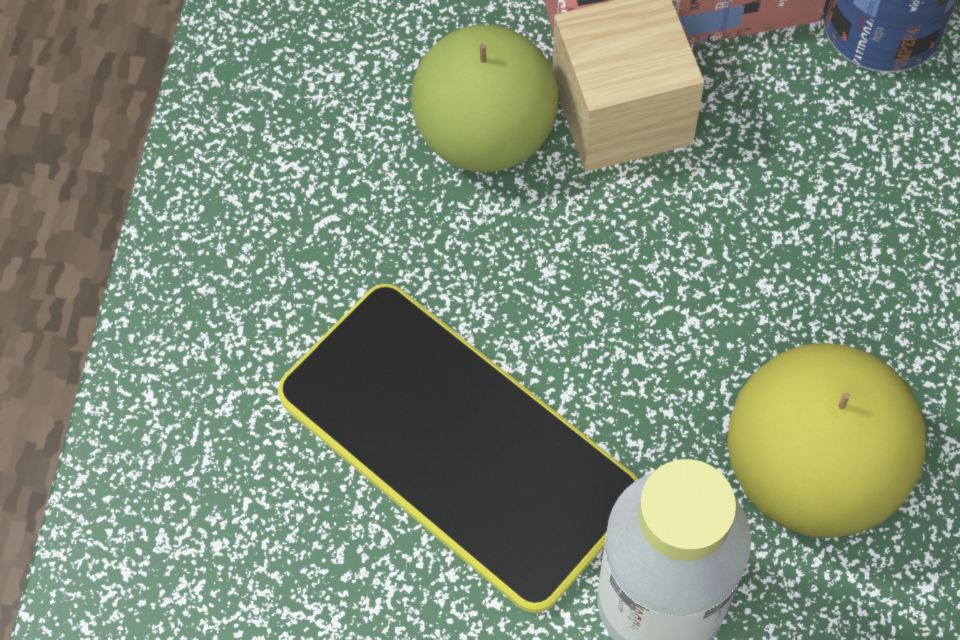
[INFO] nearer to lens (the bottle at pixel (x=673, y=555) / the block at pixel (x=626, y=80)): bottle
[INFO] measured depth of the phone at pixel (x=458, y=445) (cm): 64.6
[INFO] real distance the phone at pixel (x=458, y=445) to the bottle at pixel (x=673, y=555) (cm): 14.1
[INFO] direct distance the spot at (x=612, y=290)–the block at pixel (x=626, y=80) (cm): 8.6
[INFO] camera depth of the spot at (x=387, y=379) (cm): 65.9
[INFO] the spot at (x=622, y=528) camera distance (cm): 54.8
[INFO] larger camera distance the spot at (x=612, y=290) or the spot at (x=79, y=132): spot at (x=79, y=132)
